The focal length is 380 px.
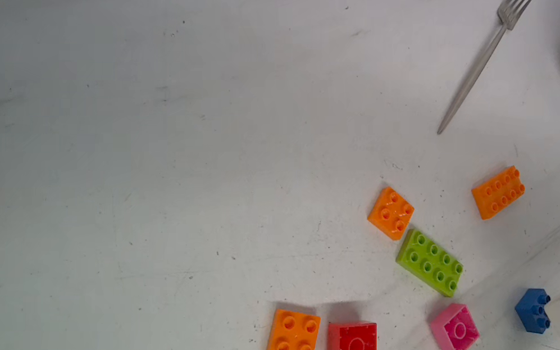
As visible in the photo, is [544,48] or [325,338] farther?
[544,48]

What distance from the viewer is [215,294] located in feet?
0.87

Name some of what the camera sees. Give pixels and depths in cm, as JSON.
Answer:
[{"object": "red brick", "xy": [351, 346], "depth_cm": 26.6}, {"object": "long lime brick", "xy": [430, 262], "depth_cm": 30.2}]

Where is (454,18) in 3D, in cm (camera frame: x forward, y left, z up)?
(38.1, -18.3, 15.4)

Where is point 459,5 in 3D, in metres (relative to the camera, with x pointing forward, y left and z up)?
(0.386, -0.190, 0.169)

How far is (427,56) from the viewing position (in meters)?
0.36

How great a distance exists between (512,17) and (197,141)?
0.37 metres

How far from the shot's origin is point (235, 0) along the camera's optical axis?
31.0cm

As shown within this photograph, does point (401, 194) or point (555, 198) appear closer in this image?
point (401, 194)

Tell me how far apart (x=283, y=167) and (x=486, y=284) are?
0.23 meters

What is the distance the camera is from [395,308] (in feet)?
0.98

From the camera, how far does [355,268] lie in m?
0.29

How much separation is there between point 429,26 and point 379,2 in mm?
57

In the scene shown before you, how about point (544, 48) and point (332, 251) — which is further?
point (544, 48)

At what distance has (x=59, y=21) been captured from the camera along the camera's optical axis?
0.27 m

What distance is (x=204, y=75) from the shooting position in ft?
0.96

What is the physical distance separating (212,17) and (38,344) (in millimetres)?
216

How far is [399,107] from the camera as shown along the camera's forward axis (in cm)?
33.9
